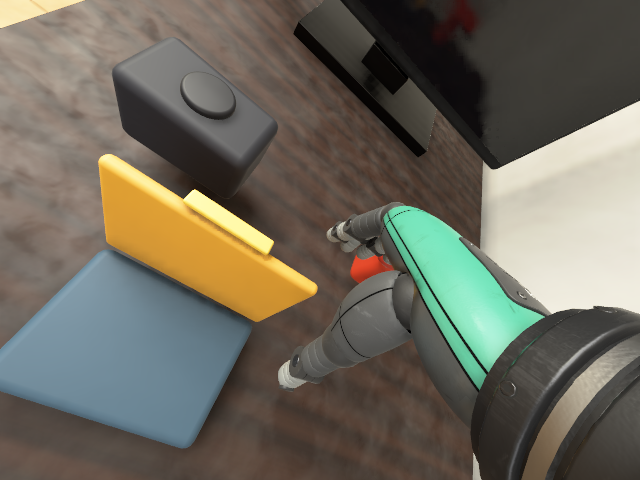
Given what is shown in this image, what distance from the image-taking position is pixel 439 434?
1.473 feet

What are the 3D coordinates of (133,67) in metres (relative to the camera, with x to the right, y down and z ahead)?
(-0.166, -0.154, 0.219)

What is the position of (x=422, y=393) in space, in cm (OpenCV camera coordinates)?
(19.0, 28.5, 45.6)

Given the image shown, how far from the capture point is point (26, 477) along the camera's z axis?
0.207 metres

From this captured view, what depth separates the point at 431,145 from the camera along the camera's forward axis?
30.16 inches

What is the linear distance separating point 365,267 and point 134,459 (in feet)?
1.050

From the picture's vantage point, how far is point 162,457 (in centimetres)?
25.3

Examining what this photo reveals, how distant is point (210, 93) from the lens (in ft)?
0.801

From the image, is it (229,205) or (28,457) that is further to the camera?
(229,205)

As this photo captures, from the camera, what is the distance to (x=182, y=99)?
0.234 m

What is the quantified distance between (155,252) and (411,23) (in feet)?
2.164

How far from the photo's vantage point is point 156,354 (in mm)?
242

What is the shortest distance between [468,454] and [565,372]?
61.9 centimetres

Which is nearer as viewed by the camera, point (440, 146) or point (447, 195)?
point (447, 195)

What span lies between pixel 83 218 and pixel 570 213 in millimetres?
946

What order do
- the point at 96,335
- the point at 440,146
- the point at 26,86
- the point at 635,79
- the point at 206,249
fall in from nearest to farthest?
1. the point at 206,249
2. the point at 96,335
3. the point at 26,86
4. the point at 635,79
5. the point at 440,146

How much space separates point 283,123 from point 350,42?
1.181 ft

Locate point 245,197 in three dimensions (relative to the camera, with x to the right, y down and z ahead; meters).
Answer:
(-0.117, -0.067, 0.387)

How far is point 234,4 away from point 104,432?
71.4 centimetres

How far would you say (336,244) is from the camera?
0.454 m

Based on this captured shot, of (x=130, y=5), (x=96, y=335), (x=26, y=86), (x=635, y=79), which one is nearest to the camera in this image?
(x=96, y=335)

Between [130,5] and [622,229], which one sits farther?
[622,229]

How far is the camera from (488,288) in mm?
76
